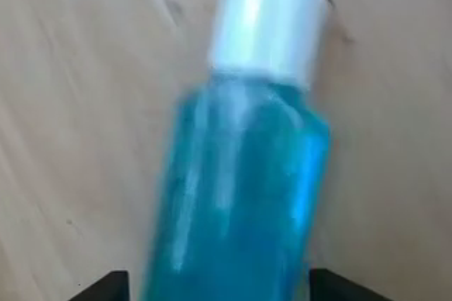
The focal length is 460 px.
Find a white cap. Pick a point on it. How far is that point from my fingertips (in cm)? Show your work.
Where the fingertips would meet: at (216, 285), depth ~ 11.0 cm
White cap: at (275, 6), depth ~ 9.0 cm
Forward = object depth - fingertip depth = 9.0 - 11.0 = -2.0 cm
Right of the fingertips ~ 1.0 cm
Down from the fingertips ~ -5.9 cm
Distance = sqrt(forward**2 + right**2 + down**2) = sqrt((-2.0)**2 + 1.0**2 + (-5.9)**2) = 6.3 cm
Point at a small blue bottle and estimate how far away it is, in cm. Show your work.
Position in the image: (249, 146)
Edges: (166, 170), (316, 201)
Apparent size = sqrt((316 - 166)**2 + (201 - 170)**2) = 153 px
Actual size ~ 3.3 cm
Distance from the camera = focal length * actual size / apparent size = 460 * 3.3 / 153 = 9.9 cm
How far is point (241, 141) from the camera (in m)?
0.092
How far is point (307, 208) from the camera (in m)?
0.097
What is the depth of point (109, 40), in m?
0.126
